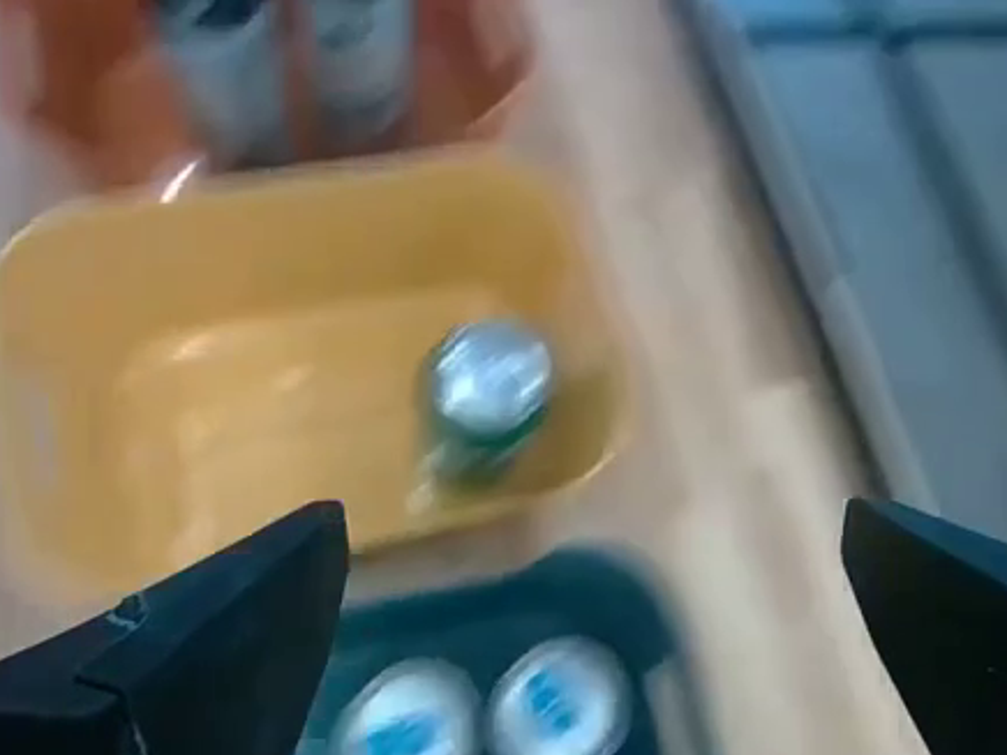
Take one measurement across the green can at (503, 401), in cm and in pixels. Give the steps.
True size ≈ 5.7 cm
Endpoints: (426, 401), (548, 401)
Apparent size = 548 − 426 = 122 px
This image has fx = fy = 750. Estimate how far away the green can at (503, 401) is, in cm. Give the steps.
Distance = focal length × true size / apparent size = 750 × 5.7 / 122 = 35.0 cm
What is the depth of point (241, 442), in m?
0.44
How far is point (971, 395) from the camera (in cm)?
156.5
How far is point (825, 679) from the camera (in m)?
0.46
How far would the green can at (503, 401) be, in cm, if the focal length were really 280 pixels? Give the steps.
Distance = focal length × true size / apparent size = 280 × 5.7 / 122 = 13.1 cm
